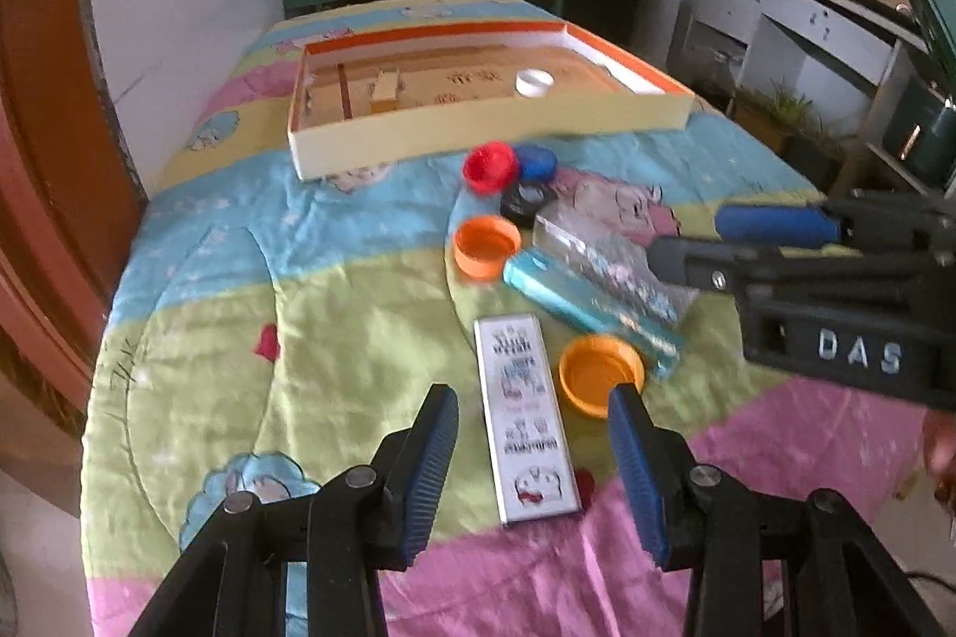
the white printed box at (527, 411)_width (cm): 2.5
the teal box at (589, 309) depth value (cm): 17.0
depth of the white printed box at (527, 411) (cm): 13.6
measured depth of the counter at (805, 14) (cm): 90.1
